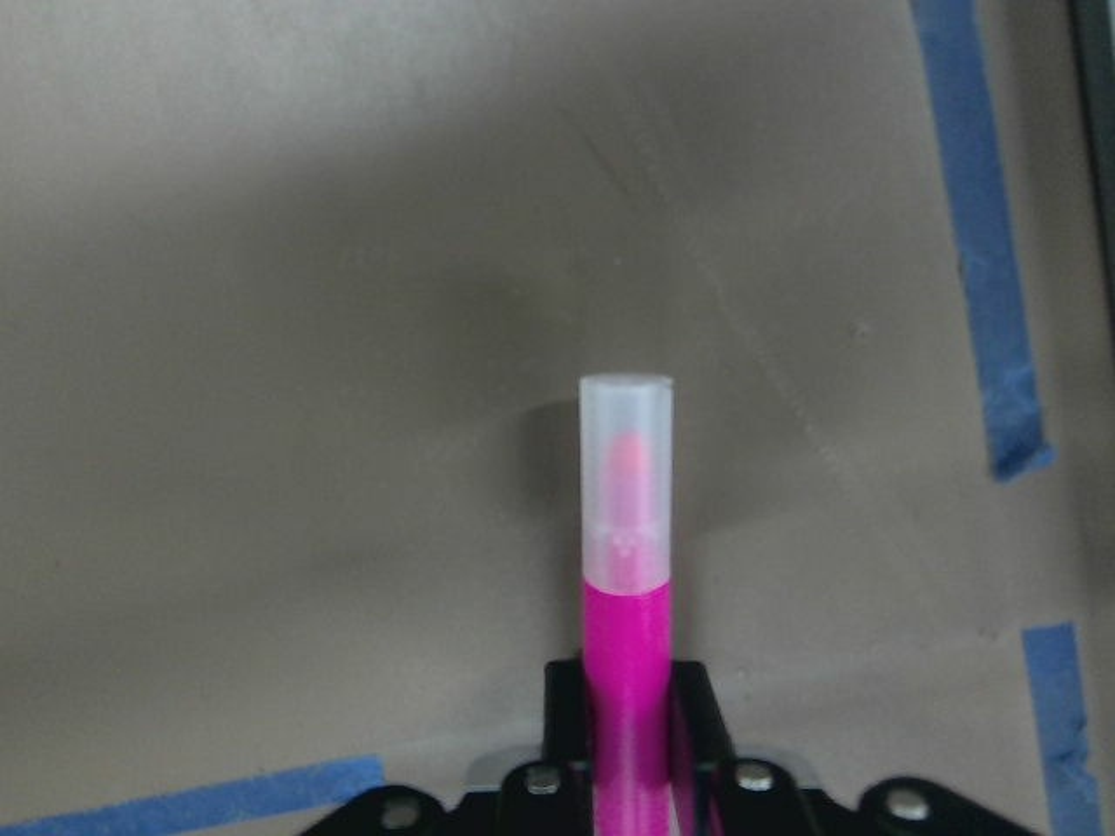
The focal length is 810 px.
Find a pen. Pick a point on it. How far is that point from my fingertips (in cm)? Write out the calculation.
Where the fingertips would meet: at (624, 710), depth ≈ 16.0 cm
Pen: at (624, 408), depth ≈ 13.6 cm
Forward = object depth - fingertip depth = 13.6 - 16.0 = -2.4 cm
Right of the fingertips ≈ -0.2 cm
Down from the fingertips ≈ -6.0 cm
Distance = sqrt(forward^2 + right^2 + down^2) = sqrt((-2.4)^2 + (-0.2)^2 + (-6.0)^2) = 6.5 cm
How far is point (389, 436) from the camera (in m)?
0.16
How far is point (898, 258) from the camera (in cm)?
14.6
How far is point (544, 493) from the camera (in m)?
0.16
